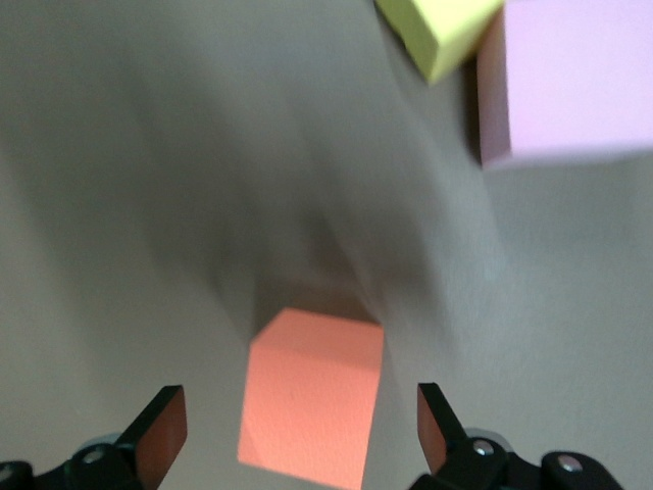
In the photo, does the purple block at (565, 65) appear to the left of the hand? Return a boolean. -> false
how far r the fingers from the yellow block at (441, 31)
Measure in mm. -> ~159 mm
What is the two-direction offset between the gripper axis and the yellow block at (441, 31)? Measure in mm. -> 57 mm right, 148 mm up
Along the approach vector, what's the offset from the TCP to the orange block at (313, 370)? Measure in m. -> ~0.018 m
